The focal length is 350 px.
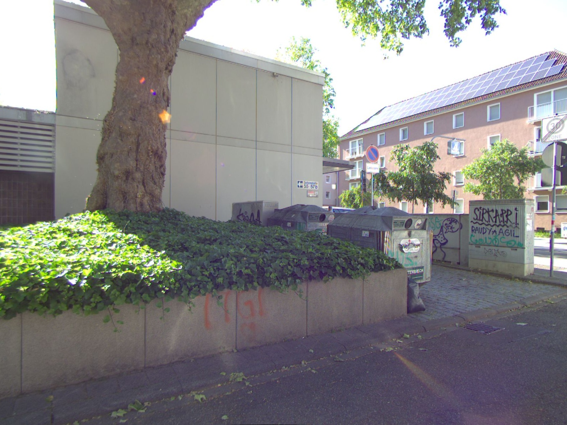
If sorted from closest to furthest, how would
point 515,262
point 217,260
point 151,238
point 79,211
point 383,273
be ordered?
point 217,260
point 151,238
point 383,273
point 79,211
point 515,262

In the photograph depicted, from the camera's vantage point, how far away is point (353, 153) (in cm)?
4740

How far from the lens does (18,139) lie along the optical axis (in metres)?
9.59

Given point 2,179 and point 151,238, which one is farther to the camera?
point 2,179

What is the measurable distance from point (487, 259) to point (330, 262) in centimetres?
694

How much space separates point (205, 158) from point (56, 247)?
885cm

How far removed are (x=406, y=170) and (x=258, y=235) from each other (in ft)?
44.7

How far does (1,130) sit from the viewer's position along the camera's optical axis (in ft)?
30.5

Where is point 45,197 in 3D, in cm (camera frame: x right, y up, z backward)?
(-739, 46, -1057)

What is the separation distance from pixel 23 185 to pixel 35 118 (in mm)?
2032

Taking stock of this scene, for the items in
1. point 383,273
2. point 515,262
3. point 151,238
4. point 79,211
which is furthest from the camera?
point 515,262

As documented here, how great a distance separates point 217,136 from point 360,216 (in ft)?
25.4

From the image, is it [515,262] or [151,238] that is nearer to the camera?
[151,238]

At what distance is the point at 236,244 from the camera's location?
4.94 m

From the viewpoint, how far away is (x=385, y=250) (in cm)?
616

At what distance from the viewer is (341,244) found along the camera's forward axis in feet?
17.6

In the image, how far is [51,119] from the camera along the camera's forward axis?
32.4 ft

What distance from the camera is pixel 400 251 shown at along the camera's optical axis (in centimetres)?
636

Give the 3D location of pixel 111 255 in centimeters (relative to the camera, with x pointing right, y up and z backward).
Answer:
(-180, -43, -359)

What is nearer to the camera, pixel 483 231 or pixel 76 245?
pixel 76 245

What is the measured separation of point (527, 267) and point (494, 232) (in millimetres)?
1112

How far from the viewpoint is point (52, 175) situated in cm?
987

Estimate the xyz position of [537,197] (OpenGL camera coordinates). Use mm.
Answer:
(21617, 1265, -30580)
